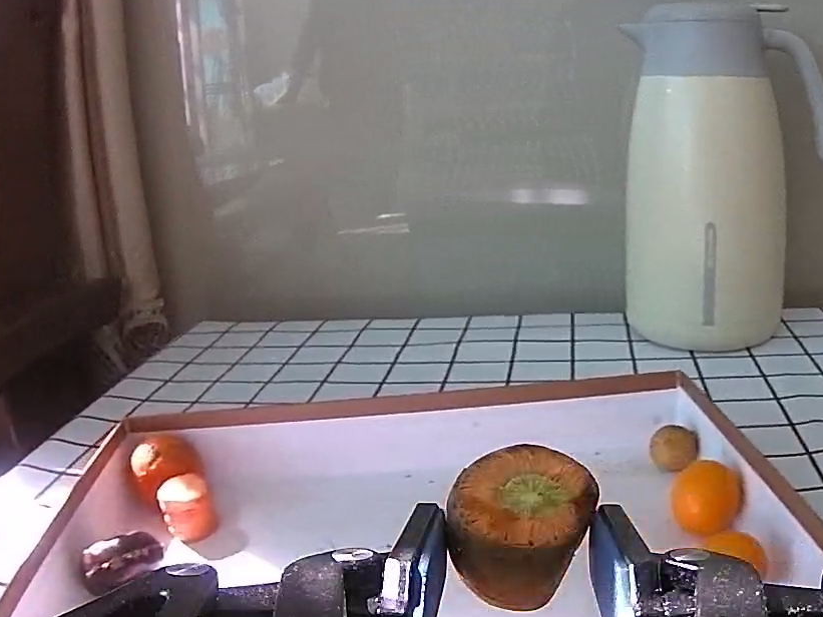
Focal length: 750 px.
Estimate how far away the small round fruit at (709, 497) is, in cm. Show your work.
Real size ~ 3.5 cm
Edge pixels: (670, 497), (742, 497)
Size in the image = 742 - 670 = 72 px
Distance from the camera = focal length * real size / size in the image = 750 * 3.5 / 72 = 36.5 cm
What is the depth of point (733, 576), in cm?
9.6
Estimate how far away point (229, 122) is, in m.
0.695
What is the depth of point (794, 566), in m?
0.291
